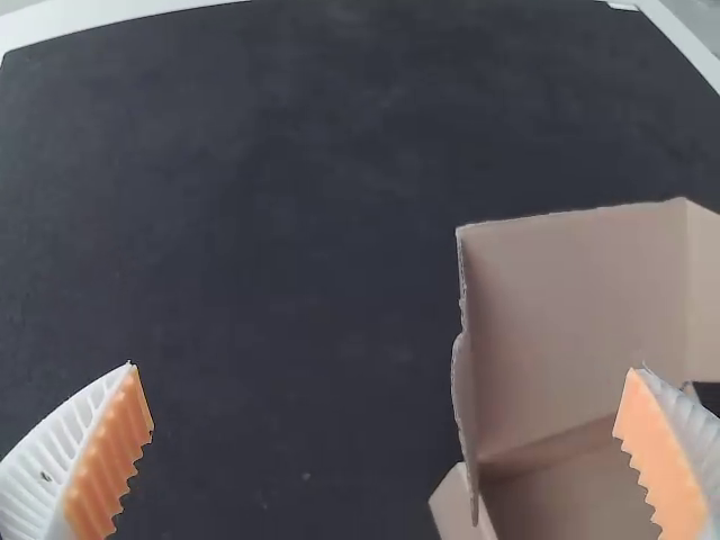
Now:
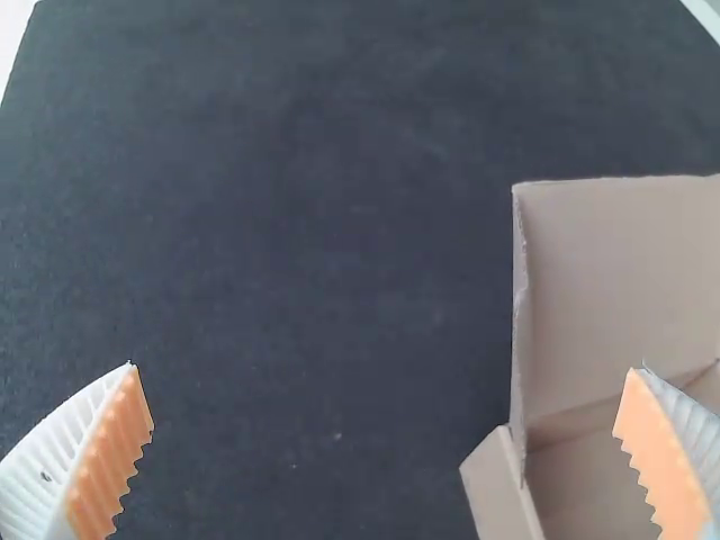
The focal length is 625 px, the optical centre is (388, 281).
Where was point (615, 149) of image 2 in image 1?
[579, 174]
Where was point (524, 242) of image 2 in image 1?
[465, 286]
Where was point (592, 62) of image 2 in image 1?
[555, 87]
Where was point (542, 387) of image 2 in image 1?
[497, 424]
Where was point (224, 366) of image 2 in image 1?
[193, 412]
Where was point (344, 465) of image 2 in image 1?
[313, 504]
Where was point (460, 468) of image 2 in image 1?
[429, 501]
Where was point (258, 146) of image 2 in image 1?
[220, 194]
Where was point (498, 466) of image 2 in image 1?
[458, 502]
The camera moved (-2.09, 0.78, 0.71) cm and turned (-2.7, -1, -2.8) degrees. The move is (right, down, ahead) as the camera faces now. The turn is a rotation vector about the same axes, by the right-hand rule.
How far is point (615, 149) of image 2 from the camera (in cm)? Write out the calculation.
In image 1: (579, 174)
Lens distortion: too large to triangulate
Depth ≈ 59.3 cm
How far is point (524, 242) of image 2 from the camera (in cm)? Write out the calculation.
In image 1: (465, 286)
Lens distortion: small
Without the rotation = (465, 286) rotated by (2.7, 1, 2.8) degrees = (477, 261)
Disparity in x = 477 − 524 = -47 px
Pixels from centre = 477 − 388 = 89 px
Depth = (focal length × move right − pixels from centre × move ahead) / disparity = (625 × (-2.09) − 89 × 0.71) / (-47) = (-1306.25 − 63.19) / (-47) = -1369.44 / (-47) = 29.1 cm
